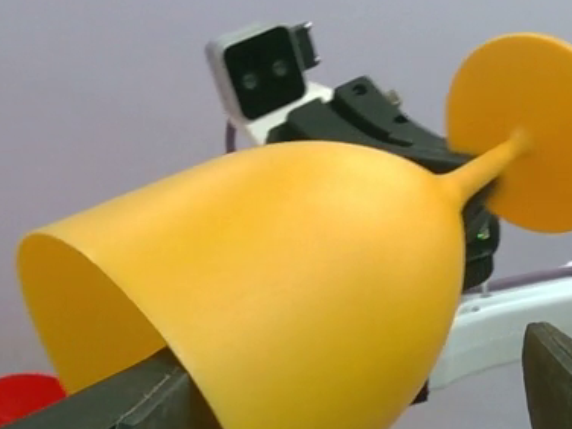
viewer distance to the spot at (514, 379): 87 centimeters
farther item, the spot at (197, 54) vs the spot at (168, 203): the spot at (197, 54)
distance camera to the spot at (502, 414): 88 centimeters
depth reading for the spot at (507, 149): 22 centimeters
